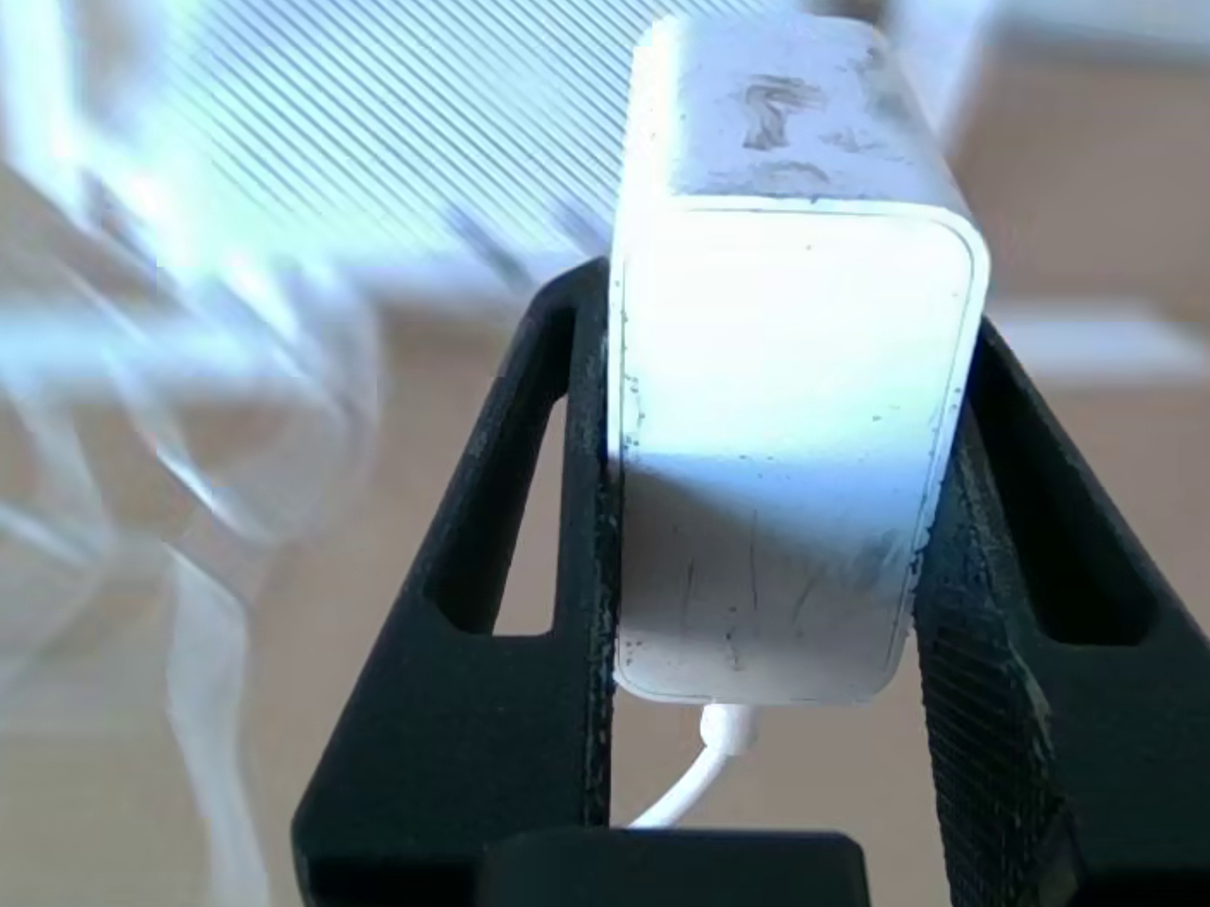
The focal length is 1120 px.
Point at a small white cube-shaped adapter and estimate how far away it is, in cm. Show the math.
Position in the image: (801, 260)
Edge pixels: (607, 352), (967, 367)
Apparent span = √((967 − 607)² + (367 − 352)²) = 360 px
Physical span ≈ 3.0 cm
Distance = focal length × physical span ÷ apparent span = 1120 × 3.0 ÷ 360 = 9.3 cm
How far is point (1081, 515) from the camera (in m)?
0.09
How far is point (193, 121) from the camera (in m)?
0.31
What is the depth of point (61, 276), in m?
0.30
